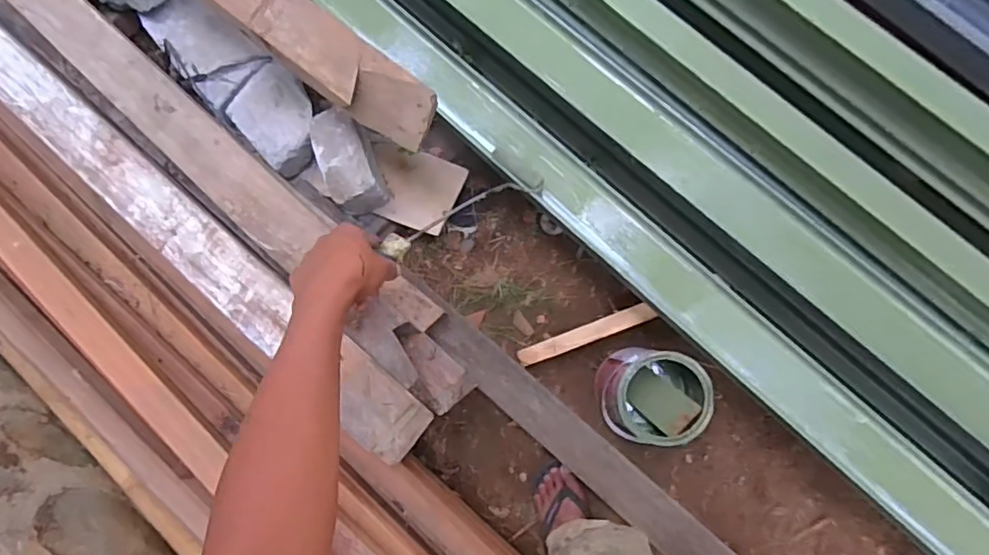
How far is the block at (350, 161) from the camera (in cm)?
123.8
